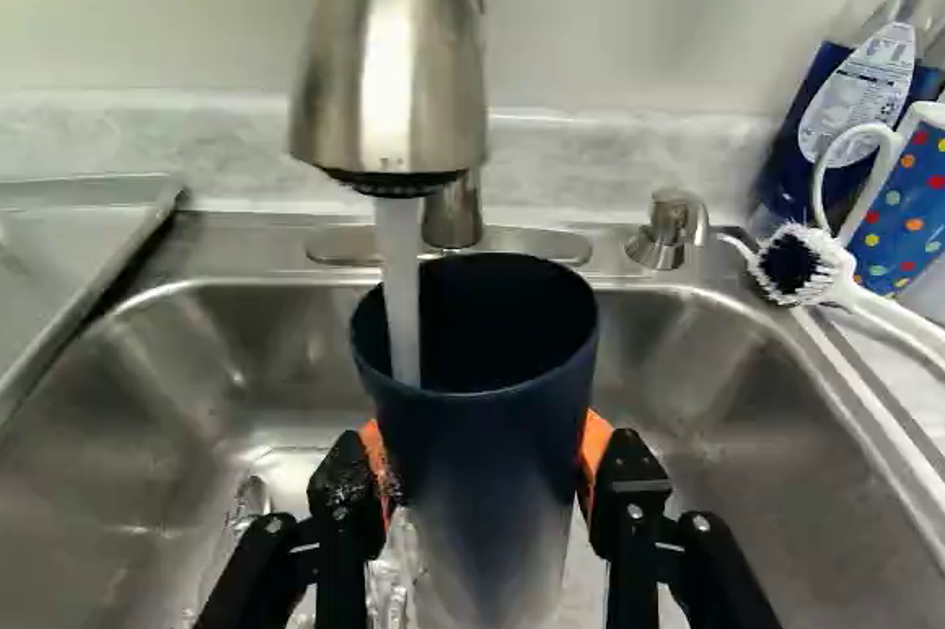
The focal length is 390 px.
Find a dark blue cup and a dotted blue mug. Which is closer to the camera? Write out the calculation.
Dark blue cup: pixel (486, 312), depth ≈ 16.2 cm
Dotted blue mug: pixel (923, 197), depth ≈ 27.3 cm
Depths: 16.2 < 27.3
Closer to the camera: dark blue cup
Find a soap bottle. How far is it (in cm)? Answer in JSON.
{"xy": [913, 13], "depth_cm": 27.4}
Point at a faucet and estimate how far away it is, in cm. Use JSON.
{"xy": [652, 238], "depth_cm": 35.9}
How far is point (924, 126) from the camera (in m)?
0.260
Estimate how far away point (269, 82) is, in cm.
34.6
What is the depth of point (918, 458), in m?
0.237
